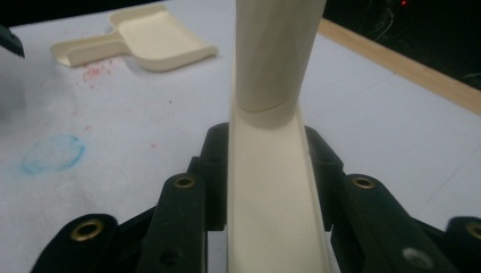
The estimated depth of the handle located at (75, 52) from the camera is 11.7 inches.
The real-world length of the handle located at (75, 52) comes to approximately 3.4 inches.
